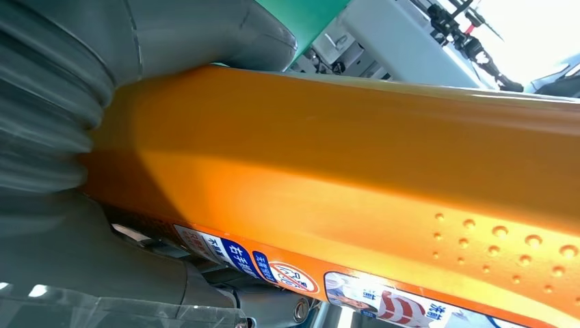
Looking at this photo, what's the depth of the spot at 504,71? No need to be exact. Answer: Roughly 62 inches from the viewpoint.
